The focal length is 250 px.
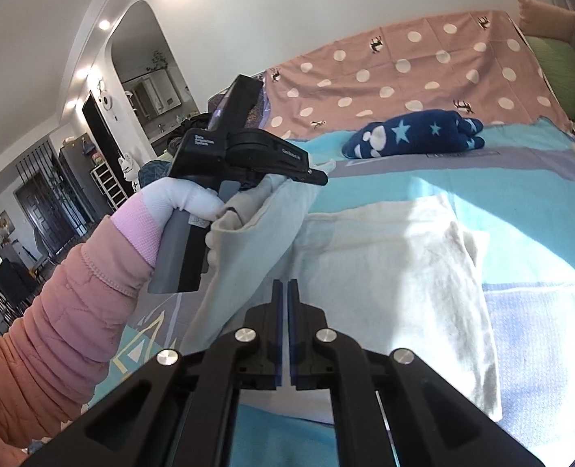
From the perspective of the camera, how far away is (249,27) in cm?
117.0

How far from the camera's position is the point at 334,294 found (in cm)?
26.2

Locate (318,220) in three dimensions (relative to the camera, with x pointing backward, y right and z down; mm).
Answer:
(-385, 48, -20)

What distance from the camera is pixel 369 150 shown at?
1.952 feet

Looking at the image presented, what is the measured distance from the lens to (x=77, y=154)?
3070 millimetres

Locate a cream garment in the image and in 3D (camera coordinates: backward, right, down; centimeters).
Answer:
(396, 273), at (-24.9, 11.8, 4.4)

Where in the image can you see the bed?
[526, 192]

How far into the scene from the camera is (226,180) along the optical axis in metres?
0.22

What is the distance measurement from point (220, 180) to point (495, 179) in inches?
16.02

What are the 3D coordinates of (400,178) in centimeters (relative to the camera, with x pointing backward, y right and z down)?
(-40.0, 20.0, -9.6)

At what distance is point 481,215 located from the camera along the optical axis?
25.5cm

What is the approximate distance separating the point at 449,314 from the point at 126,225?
0.29 m

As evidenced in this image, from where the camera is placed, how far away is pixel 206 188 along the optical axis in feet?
0.68

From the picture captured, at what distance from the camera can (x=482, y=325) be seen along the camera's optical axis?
0.531 feet

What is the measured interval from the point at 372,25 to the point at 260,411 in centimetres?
148.1

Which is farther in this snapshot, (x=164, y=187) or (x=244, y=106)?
(x=244, y=106)

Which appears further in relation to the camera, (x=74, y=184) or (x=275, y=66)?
(x=74, y=184)

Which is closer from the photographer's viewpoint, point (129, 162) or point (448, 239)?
point (448, 239)

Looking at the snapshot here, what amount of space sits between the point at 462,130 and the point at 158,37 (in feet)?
13.24
